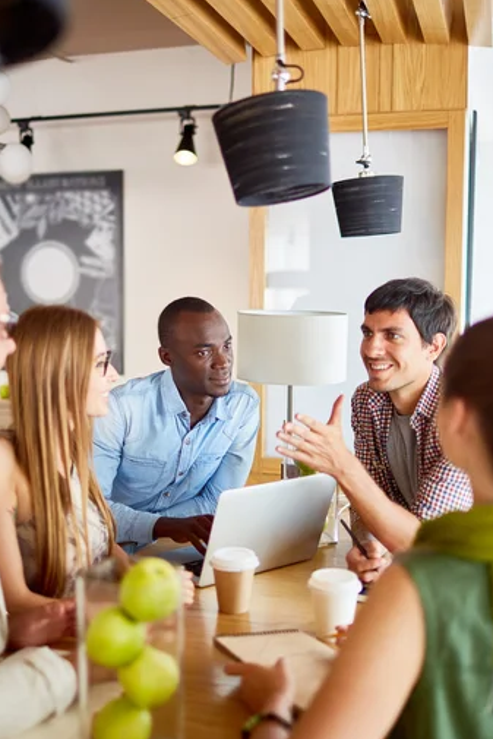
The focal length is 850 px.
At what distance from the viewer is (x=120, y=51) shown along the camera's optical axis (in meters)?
5.32

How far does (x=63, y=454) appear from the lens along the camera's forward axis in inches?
66.3

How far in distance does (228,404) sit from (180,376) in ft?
0.66

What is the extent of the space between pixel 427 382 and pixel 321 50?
2254 millimetres

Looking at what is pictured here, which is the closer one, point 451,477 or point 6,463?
point 6,463

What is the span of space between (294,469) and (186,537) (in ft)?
1.29

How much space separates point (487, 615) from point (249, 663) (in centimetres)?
49

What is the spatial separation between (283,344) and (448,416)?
1.82m

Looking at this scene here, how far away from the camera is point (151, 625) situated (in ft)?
3.58

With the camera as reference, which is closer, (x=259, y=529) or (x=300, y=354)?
(x=259, y=529)

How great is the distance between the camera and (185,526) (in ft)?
7.26

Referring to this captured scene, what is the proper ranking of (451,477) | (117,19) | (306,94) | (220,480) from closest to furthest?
(306,94), (451,477), (220,480), (117,19)

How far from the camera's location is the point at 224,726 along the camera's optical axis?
1222 millimetres

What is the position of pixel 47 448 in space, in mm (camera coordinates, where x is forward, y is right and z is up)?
(1651, -388, -154)

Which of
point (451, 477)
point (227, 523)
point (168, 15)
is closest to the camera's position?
point (227, 523)

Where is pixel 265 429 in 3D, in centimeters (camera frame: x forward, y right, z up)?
(430, 10, -30)

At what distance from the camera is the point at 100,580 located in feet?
3.53

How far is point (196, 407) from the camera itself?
9.71 feet

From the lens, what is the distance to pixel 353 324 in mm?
4178

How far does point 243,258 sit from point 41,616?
390 centimetres

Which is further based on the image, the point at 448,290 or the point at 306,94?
the point at 448,290

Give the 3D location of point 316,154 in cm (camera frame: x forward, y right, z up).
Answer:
(149, 12, 38)

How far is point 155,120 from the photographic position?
530 cm
